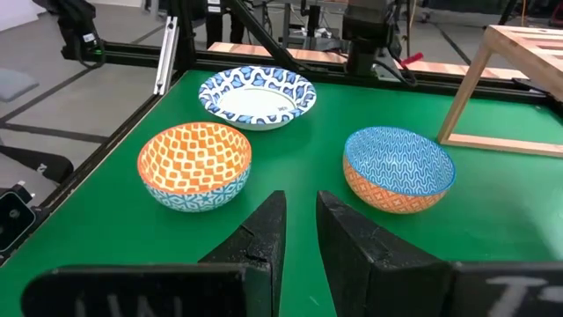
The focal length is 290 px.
Query: Report the depth value at the spot at 439,118.
Result: 48.9 cm
Query: Is the spot at 19,102 farther from the camera than the spot at 450,168, or is it the other way around?
Result: the spot at 19,102
Query: how far away is the spot at 291,243 from the spot at 450,168
Result: 18.5 cm
Query: How far away from the viewer does the spot at 238,155 sit?
Result: 34.6 cm
